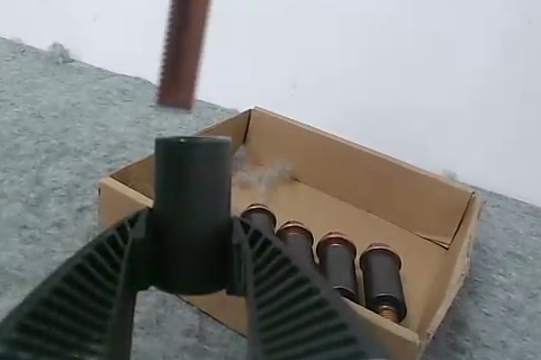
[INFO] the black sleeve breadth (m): 0.020
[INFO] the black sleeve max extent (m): 0.038
